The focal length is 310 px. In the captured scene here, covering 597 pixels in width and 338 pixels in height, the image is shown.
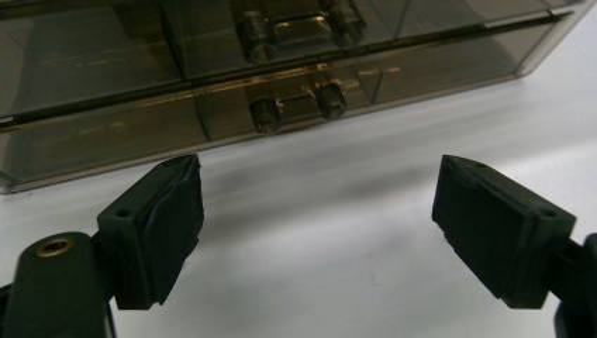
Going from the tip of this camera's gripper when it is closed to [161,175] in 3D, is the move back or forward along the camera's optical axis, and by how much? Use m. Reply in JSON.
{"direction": "back", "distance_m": 0.029}

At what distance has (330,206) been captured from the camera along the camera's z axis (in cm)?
11.8

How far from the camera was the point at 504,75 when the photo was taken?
0.473ft

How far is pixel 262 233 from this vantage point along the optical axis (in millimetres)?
112

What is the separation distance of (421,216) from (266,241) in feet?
0.20

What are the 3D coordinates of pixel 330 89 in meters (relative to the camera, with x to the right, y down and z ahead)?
(0.012, -0.030, 0.113)

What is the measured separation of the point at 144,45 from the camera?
8.2 cm

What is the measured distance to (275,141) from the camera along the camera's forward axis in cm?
13.0

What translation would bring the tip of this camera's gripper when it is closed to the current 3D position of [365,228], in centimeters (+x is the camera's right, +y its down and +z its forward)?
(1.5, 2.0, 0.2)

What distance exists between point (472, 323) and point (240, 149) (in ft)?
0.34

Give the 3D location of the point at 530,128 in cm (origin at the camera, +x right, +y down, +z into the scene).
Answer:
(10.4, -1.8, 13.6)

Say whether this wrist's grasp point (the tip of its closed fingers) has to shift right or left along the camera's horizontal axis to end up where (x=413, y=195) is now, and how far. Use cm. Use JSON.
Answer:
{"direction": "right", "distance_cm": 3.5}

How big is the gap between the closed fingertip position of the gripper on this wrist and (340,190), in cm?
1.3

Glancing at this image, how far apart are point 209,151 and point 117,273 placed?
2.71 inches

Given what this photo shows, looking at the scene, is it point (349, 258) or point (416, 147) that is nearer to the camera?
point (349, 258)

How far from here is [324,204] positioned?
118 millimetres

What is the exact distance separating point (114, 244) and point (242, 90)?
0.205ft

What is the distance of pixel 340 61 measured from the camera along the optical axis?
10.6cm

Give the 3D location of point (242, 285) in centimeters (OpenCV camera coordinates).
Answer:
(-1.9, 4.0, 10.4)

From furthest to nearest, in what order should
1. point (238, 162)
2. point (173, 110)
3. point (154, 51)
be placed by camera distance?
point (238, 162), point (173, 110), point (154, 51)

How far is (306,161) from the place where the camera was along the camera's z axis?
0.414ft

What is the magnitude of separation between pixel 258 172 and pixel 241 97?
0.03 m

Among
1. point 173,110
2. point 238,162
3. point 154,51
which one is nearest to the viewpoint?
point 154,51

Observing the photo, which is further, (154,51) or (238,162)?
(238,162)

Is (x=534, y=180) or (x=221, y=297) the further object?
(x=534, y=180)

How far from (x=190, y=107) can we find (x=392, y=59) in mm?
75

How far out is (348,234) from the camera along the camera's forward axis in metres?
0.11
